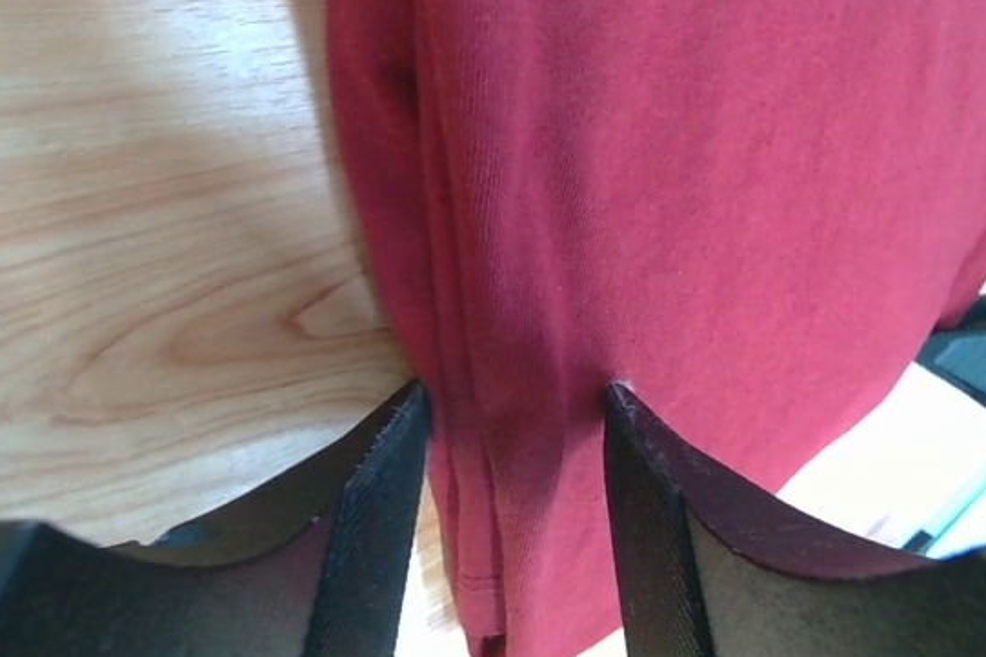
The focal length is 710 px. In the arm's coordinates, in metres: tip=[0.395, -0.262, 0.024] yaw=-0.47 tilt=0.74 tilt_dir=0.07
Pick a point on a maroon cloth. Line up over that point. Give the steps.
Maroon cloth: pixel (695, 131)
Where the gripper would land: (510, 403)
Offset right in the image ≈ 0.050 m
Offset up in the image ≈ 0.049 m
Image right, in the arm's axes = (cos(yaw), sin(yaw)) = (cos(-0.47), sin(-0.47)) = (0.892, -0.453)
Image up, in the arm's axes = (-sin(yaw), cos(yaw)) = (0.453, 0.892)
Move = offset right × image right + offset up × image up = 0.050 × (0.892, -0.453) + 0.049 × (0.453, 0.892) = (0.067, 0.021) m
Target = tip + move = (0.395, -0.262) + (0.067, 0.021) = (0.462, -0.241) m
Distance to move = √(0.067² + 0.021²) = 0.070 m
Lined up before the move (within 0.02 m)? 0.070 ≥ 0.02, so no
